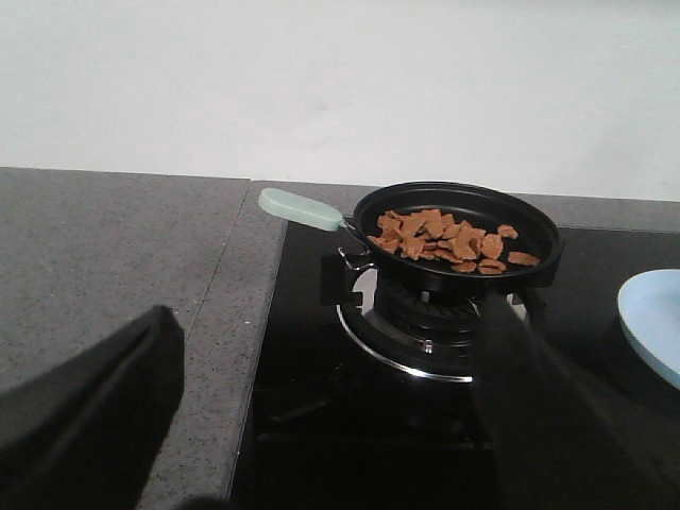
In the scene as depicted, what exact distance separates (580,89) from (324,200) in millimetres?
339

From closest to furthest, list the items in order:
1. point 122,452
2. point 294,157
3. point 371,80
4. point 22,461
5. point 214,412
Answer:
point 22,461 < point 122,452 < point 214,412 < point 371,80 < point 294,157

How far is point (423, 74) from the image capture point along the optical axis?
0.631 m

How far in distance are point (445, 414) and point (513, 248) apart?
161 millimetres

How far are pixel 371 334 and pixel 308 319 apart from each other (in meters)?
0.062

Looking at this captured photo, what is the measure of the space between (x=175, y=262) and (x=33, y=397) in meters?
0.458

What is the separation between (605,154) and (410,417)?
1.613 ft

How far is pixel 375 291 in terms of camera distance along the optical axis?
45.5 centimetres

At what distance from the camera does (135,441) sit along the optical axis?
0.089 m

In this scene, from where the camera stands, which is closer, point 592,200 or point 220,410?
point 220,410

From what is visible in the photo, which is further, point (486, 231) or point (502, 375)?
point (486, 231)

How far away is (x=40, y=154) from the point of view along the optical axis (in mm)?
687

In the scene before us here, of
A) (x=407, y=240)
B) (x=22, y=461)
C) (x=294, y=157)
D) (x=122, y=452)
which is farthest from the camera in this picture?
(x=294, y=157)

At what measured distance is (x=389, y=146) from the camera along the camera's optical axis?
678mm

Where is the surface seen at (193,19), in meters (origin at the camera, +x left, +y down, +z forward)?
(0.169, -0.243, 0.603)

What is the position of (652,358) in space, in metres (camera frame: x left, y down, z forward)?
(-0.242, 0.098, 0.407)

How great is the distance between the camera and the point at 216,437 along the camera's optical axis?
1.120ft

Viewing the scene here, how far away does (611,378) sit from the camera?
399 mm

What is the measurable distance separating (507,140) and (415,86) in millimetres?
140

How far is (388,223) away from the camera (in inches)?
17.96

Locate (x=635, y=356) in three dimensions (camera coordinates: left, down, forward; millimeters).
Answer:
(-238, 101, 423)

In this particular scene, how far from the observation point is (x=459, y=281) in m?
0.356

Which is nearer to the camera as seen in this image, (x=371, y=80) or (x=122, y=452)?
(x=122, y=452)
